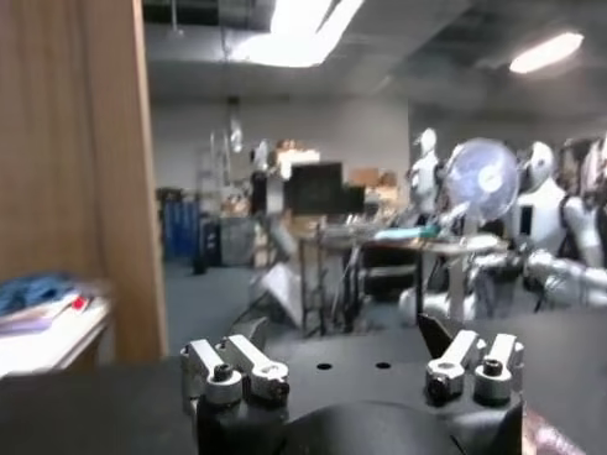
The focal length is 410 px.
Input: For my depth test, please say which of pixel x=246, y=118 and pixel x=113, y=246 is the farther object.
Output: Probably pixel x=246, y=118.
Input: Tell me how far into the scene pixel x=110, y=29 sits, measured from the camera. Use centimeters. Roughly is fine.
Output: About 110 centimetres from the camera.
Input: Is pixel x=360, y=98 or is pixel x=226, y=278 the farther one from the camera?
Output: pixel x=360, y=98
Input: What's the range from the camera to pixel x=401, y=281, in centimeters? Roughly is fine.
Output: Close to 409 centimetres.
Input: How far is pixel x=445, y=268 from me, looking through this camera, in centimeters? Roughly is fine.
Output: It's roughly 308 centimetres from the lens.
